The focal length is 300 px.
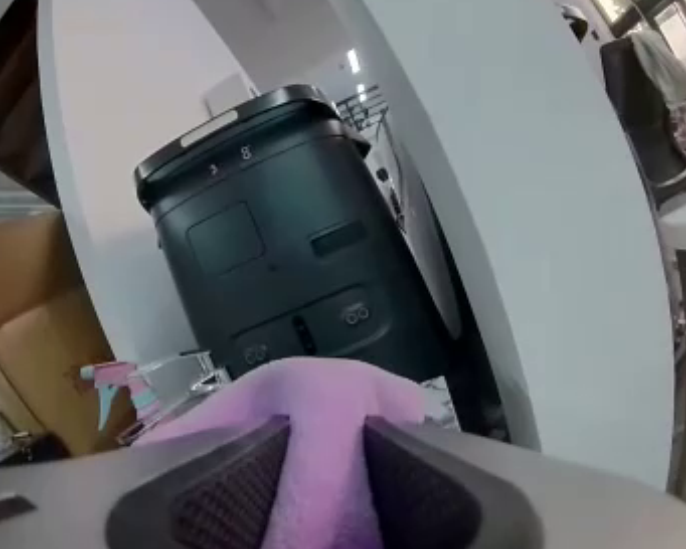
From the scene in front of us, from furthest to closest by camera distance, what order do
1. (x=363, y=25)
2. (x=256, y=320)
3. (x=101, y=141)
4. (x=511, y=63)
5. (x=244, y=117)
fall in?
(x=101, y=141), (x=256, y=320), (x=244, y=117), (x=363, y=25), (x=511, y=63)

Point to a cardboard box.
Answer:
(39, 308)

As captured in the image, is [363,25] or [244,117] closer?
[363,25]

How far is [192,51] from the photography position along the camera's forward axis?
162.9 centimetres

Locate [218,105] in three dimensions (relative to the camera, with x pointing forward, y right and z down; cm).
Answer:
(154.9, -71.7, -98.7)

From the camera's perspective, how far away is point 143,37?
43.38 inches

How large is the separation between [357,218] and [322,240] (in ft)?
0.27

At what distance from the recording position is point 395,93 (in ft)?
1.25

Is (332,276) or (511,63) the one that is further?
(332,276)

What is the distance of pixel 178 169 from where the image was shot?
57.0 cm

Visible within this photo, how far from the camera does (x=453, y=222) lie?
1.321 ft

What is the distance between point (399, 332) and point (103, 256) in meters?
0.74

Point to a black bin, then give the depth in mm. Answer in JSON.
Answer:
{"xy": [270, 240], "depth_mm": 595}

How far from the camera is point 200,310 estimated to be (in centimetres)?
62.6

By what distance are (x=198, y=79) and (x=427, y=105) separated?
6.380 feet

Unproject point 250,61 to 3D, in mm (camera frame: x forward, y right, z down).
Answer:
(3945, -1376, -3262)

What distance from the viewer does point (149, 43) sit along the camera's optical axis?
114.3 cm

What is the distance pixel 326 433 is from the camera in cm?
10.4

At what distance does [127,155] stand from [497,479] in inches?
45.68
